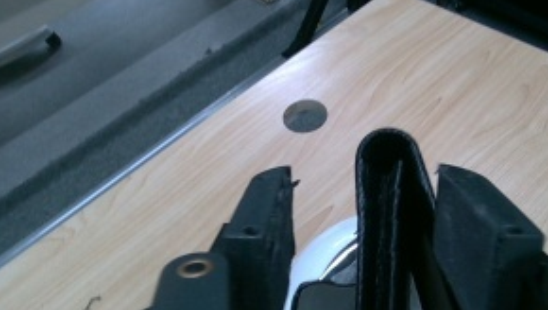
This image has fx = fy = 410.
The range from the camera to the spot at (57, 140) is 1376 millimeters.
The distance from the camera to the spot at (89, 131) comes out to 1376 millimeters.
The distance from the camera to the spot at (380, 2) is 546 millimeters.
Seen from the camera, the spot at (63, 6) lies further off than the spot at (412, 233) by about 1067 millimeters.
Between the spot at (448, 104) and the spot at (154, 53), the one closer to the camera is the spot at (448, 104).
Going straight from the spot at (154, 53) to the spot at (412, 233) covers 1561 millimeters.
